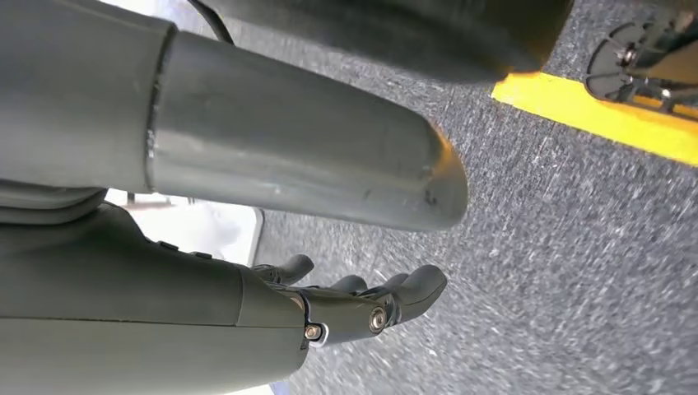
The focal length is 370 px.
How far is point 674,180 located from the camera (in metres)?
0.372

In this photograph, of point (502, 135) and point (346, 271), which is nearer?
point (502, 135)

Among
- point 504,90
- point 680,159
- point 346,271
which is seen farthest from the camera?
point 346,271

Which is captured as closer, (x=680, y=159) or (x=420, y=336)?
(x=680, y=159)

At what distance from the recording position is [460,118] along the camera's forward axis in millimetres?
535

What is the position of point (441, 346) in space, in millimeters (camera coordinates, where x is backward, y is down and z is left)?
(-552, 226, -139)

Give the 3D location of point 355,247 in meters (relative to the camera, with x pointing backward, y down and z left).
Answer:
(-0.669, 0.092, -0.011)

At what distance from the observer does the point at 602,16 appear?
1.357 feet

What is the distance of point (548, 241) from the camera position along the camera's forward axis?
453 millimetres

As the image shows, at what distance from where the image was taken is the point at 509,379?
1.590 feet

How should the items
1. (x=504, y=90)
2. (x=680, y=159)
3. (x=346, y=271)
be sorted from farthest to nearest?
(x=346, y=271)
(x=504, y=90)
(x=680, y=159)

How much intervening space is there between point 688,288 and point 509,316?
0.611 feet

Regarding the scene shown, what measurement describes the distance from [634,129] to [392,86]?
0.346m

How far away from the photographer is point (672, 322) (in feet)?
1.227

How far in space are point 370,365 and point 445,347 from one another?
162mm

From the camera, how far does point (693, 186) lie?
1.191 ft

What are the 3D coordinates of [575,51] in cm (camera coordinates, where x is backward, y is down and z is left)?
(-43.3, -17.2, -26.9)

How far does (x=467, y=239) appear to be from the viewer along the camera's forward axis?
1.721ft

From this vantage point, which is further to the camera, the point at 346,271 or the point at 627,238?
the point at 346,271

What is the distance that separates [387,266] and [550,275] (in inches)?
9.78

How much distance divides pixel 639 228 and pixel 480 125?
222mm

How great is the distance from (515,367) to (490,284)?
10.9 cm

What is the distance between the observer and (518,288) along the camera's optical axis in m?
0.477
